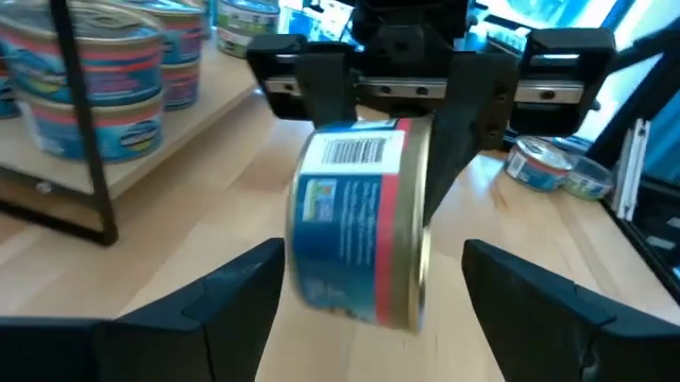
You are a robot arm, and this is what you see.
If the robot turned its wrist camera as little as possible so that the tin at (539, 165) ended up dead centre, would it turn right or left? Return JSON. -> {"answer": "right"}
Which half of the photo, left or right, would you crop off to get rid of the tin at (539, 165)? Return JSON. -> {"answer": "right"}
